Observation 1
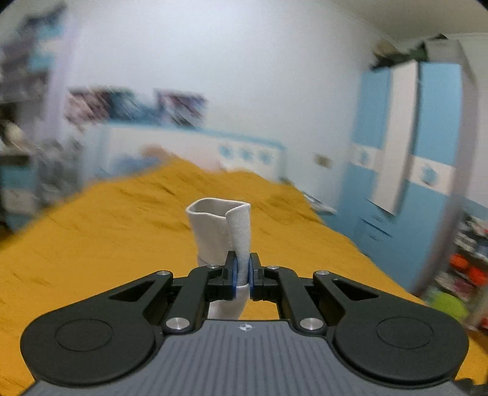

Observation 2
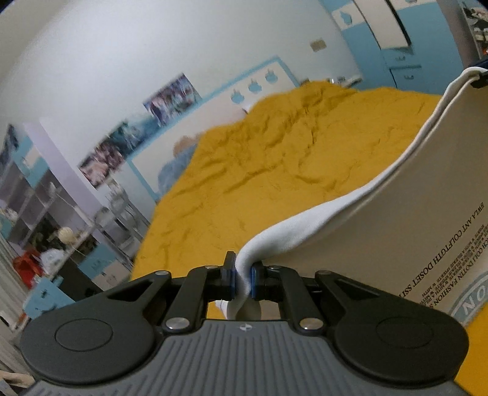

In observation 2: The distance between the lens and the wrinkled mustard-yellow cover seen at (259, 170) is 0.95 metres.
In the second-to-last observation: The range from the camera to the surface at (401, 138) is 1.46 metres.
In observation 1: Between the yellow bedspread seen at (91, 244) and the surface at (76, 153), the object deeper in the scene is the surface at (76, 153).
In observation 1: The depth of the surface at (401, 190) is 1.48 metres.
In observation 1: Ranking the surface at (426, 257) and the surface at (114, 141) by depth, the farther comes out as the surface at (114, 141).
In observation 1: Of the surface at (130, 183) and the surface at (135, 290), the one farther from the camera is the surface at (130, 183).
